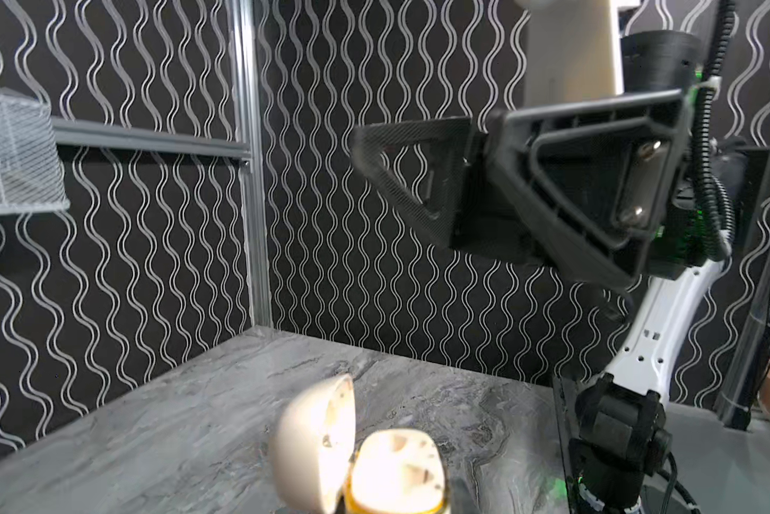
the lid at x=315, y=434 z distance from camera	7.6cm
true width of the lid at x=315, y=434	1.8cm
